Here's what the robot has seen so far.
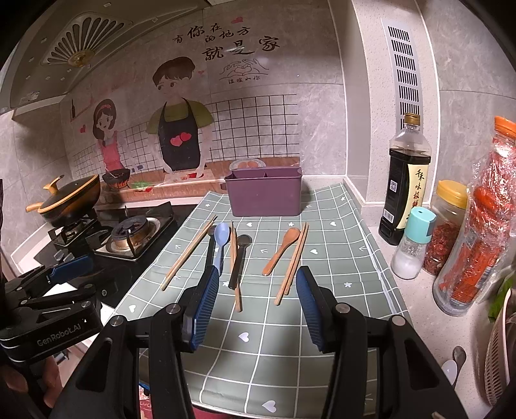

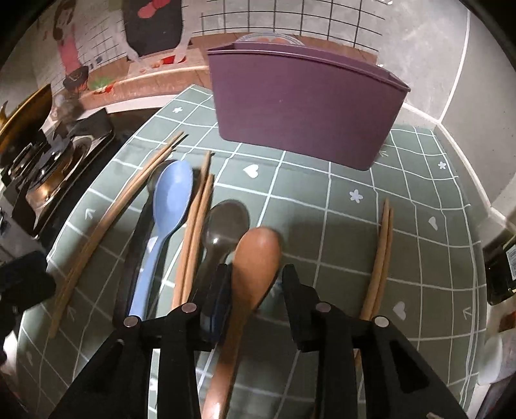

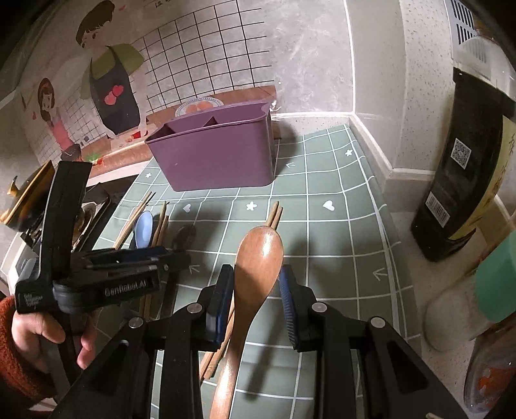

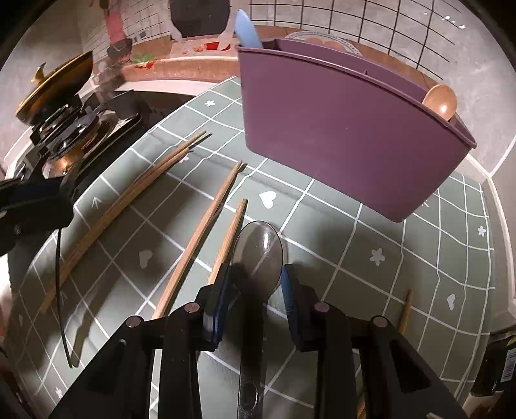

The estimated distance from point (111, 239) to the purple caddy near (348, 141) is twenty-one centimetres.
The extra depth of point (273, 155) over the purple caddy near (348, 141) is six centimetres.
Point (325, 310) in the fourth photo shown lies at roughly seven centimetres from the camera.
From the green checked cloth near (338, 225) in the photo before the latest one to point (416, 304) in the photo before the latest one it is thirteen centimetres.
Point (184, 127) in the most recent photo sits twenty-one centimetres from the camera.
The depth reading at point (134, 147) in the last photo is nineteen centimetres.
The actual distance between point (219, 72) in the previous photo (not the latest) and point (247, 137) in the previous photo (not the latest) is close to twenty centimetres.
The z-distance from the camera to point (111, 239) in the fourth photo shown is fourteen centimetres.
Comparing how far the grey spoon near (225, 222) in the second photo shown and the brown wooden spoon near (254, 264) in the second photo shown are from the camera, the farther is the grey spoon.
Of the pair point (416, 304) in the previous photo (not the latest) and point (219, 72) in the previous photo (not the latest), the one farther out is point (219, 72) in the previous photo (not the latest).
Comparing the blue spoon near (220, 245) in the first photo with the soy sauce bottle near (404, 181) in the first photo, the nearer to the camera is the soy sauce bottle.
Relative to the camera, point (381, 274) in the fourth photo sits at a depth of twelve centimetres.
